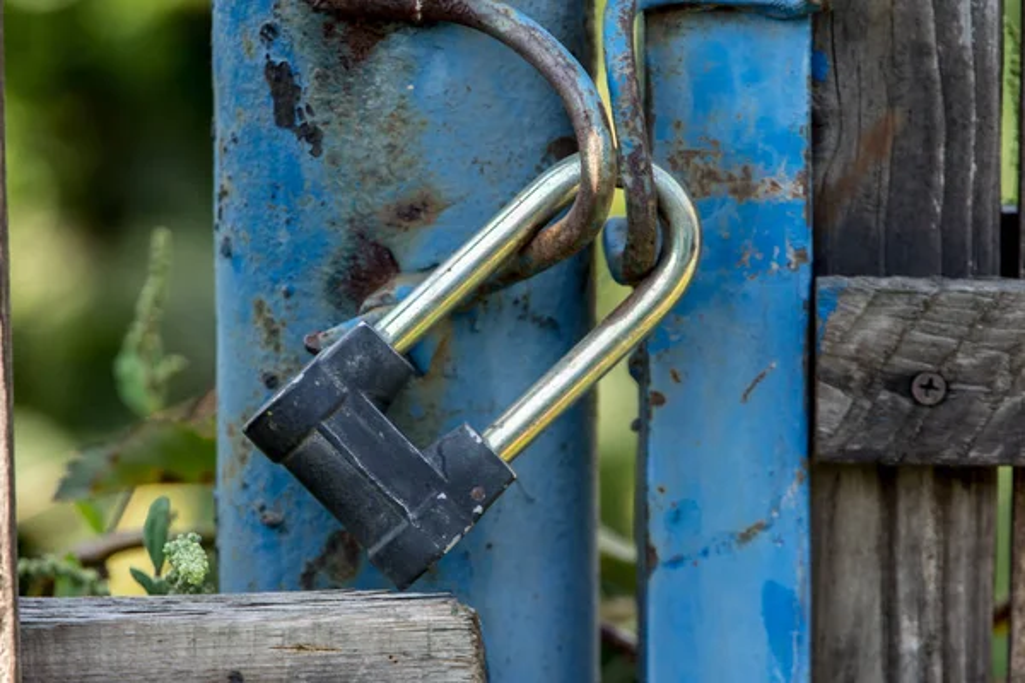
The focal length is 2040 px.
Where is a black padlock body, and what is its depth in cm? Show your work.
Position in the image: (378, 456)
Edges: (296, 378), (460, 538)
Span in pixels = √((460 − 296)² + (538 − 378)²) = 229 px
True span ≈ 5.6 cm
Depth = focal length × true span ÷ span in pixels = 2040 × 5.6 ÷ 229 = 49.9 cm
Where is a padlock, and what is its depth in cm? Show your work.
Position in the image: (460, 460)
Edges: (320, 501), (685, 197)
Span in pixels = √((685 − 320)² + (501 − 197)²) = 475 px
True span ≈ 11.6 cm
Depth = focal length × true span ÷ span in pixels = 2040 × 11.6 ÷ 475 = 49.8 cm
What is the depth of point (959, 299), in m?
0.536
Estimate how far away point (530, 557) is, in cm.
54.1
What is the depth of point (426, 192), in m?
0.532
